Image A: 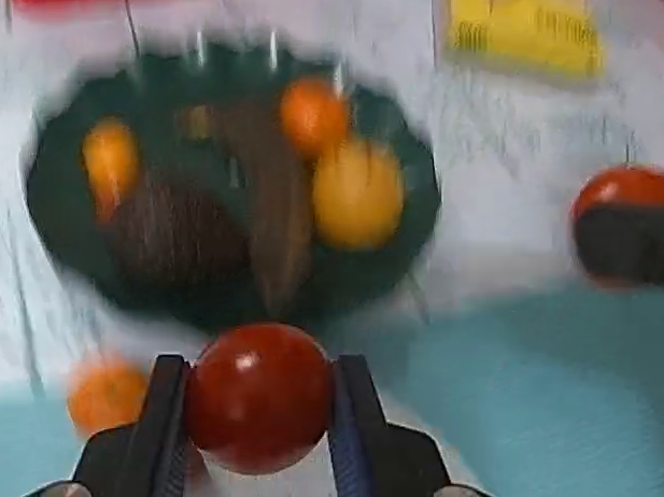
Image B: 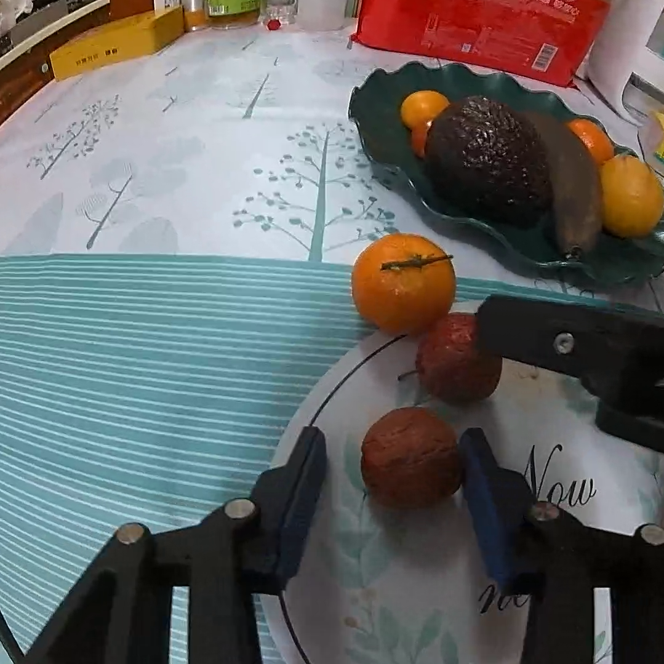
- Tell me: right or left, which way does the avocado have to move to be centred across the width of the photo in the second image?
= left
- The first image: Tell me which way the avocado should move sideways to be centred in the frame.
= right
